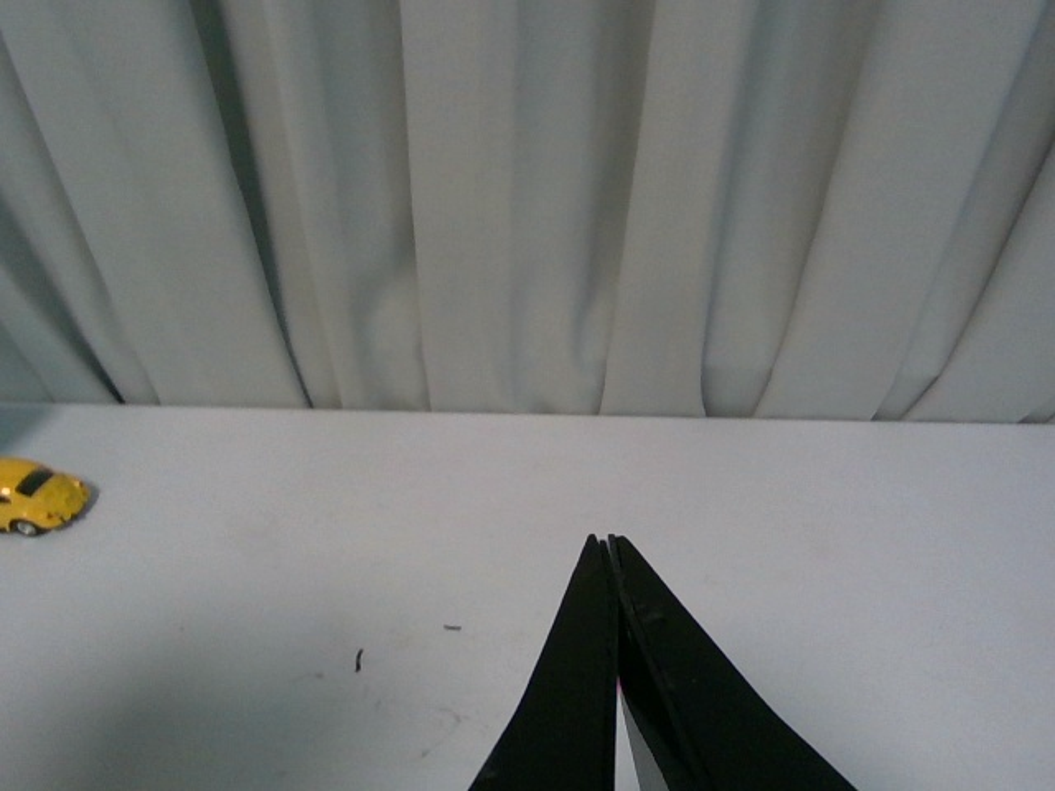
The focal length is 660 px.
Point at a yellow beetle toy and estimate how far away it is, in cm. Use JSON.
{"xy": [40, 496], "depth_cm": 43.2}
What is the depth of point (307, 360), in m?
0.55
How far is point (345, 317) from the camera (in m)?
0.50
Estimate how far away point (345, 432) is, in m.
0.55
